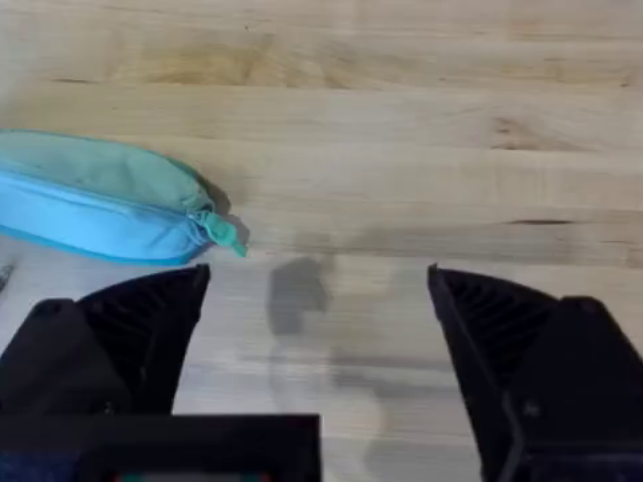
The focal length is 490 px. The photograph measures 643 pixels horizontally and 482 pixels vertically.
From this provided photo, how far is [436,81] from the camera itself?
1.327 feet

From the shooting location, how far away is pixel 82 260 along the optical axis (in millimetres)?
403

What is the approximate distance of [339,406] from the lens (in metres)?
0.393

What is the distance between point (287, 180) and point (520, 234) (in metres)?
0.194

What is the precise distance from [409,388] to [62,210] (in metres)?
0.290

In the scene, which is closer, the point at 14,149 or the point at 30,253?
the point at 14,149

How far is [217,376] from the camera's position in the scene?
1.299 ft

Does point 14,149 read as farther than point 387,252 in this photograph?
No

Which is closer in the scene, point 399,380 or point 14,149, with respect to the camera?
point 14,149

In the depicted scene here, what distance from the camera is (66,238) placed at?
1.208 feet

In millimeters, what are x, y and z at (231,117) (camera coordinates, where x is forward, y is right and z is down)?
(406, -75, -104)

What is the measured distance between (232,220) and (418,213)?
152 mm

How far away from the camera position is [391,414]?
0.392 m

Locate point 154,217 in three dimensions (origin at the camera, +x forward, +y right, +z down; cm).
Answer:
(33.2, -11.3, -1.6)

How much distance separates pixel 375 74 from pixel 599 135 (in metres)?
0.188

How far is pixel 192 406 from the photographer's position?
1.297 feet

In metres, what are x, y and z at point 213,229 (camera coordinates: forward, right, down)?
(0.358, -0.079, -0.008)

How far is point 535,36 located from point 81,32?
0.382m

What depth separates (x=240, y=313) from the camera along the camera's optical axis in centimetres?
39.8

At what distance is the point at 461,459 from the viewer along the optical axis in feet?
1.279

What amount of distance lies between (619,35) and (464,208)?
0.193 meters
